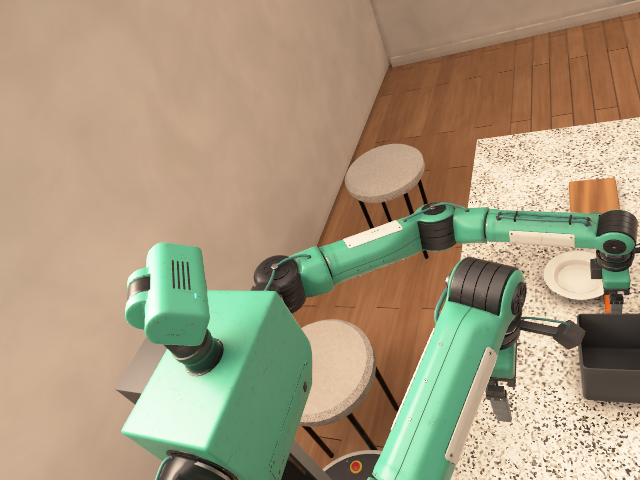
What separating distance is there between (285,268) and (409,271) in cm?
182.2

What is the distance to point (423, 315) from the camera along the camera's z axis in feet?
8.242

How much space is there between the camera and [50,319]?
1.558m

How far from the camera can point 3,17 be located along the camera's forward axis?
146.8cm

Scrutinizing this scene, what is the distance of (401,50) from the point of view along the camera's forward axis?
4.643m

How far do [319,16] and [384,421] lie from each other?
9.106 feet

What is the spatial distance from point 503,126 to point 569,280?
8.138 ft

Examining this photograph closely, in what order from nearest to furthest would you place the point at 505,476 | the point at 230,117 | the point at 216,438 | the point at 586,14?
the point at 216,438 → the point at 505,476 → the point at 230,117 → the point at 586,14

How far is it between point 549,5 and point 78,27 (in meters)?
3.813

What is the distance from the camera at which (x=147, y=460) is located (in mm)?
1882

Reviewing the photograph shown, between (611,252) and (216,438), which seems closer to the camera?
(216,438)

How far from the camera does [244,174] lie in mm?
2540

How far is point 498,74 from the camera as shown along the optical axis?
3904 mm

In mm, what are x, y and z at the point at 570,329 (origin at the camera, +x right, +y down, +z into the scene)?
(296, 106, 559)

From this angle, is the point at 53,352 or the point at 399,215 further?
the point at 399,215

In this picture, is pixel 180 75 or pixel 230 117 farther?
pixel 230 117

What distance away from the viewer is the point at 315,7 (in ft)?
11.094

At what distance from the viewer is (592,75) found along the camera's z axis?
3424 mm

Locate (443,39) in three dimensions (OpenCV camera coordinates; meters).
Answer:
(1.161, -1.885, 4.447)

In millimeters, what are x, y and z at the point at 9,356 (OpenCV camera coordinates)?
(-945, 355, 1439)

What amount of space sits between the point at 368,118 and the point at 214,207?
2297 mm

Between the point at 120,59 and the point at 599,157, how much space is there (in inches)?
68.92

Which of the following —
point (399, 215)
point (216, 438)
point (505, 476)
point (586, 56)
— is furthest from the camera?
point (586, 56)
